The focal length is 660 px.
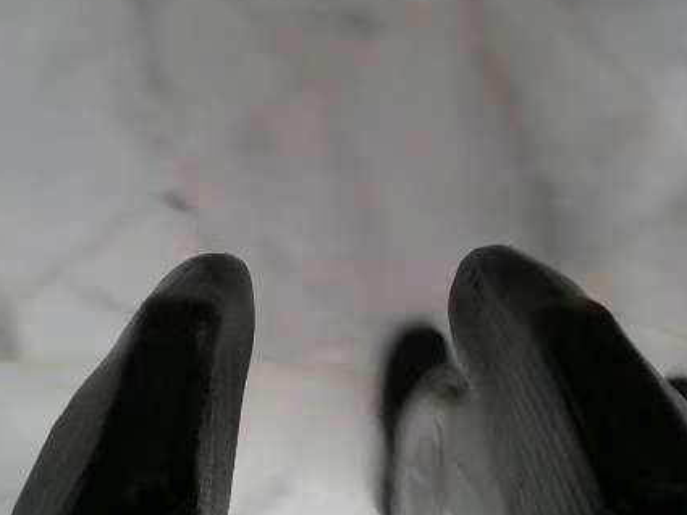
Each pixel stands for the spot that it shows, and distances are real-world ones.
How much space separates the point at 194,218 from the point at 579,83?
0.46 metres

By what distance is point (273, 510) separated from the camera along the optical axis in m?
0.70

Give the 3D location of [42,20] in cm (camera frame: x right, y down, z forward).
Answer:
(-35.2, -27.8, 74.7)

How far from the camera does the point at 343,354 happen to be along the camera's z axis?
696 mm

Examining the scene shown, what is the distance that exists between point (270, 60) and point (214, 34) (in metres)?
0.07

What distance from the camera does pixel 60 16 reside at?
2.450 feet

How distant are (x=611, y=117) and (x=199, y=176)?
469 mm

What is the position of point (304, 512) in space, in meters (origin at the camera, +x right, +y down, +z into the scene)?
(-0.041, 0.266, 0.699)

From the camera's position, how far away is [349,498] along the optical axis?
696mm

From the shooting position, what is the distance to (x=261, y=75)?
72.8 centimetres

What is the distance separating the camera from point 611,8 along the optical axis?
0.78 meters

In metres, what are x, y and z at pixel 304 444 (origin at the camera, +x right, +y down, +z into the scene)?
(-0.041, 0.195, 0.699)

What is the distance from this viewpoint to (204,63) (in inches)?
28.84

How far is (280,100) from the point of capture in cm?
72.4

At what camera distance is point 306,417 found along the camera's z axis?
2.292 ft
